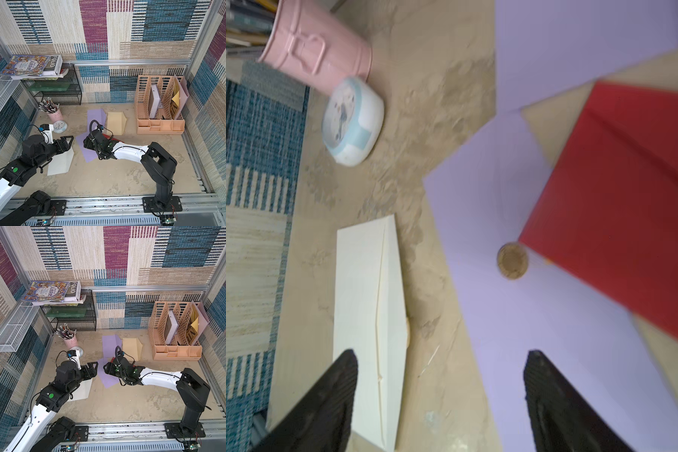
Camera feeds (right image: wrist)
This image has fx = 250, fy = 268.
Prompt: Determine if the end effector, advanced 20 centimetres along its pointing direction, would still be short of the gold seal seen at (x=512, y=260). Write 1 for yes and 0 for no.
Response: 0

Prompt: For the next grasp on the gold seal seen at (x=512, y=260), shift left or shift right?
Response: Hmm, right.

